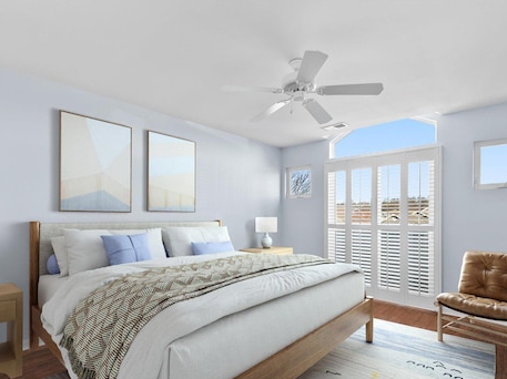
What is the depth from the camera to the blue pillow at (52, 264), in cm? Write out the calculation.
Edge pixels: (50, 254), (54, 274)
Actual span across the line of sight ~ 19.0 cm
Span in the image = sqrt((54 - 50)**2 + (274 - 254)**2) = 20 px
Focal length ~ 310 px
Distance from the camera = focal length * actual span / span in the image = 310 * 19.0 / 20 = 294.5 cm
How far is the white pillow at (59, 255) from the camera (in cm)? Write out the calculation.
Edge pixels: (56, 235), (63, 276)
Actual span across the line of sight ~ 36.8 cm
Span in the image = sqrt((63 - 56)**2 + (276 - 235)**2) = 42 px
Distance from the camera = focal length * actual span / span in the image = 310 * 36.8 / 42 = 271.6 cm
